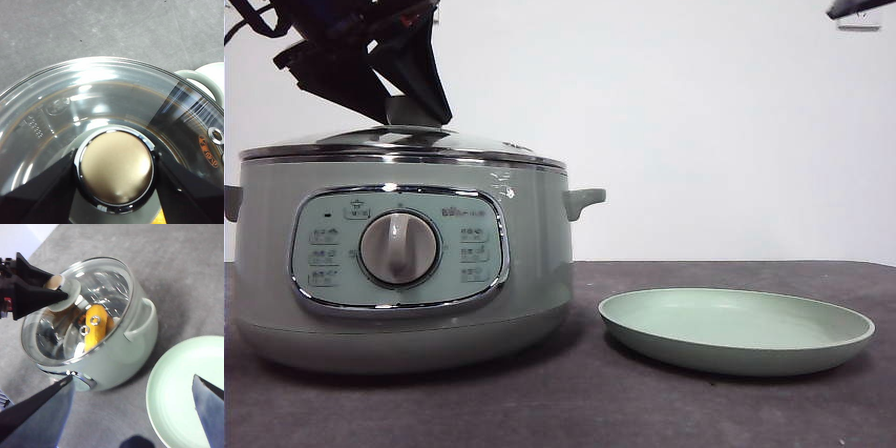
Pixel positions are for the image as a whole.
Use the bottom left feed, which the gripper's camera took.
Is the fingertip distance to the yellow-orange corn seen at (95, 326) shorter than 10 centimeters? Nope.
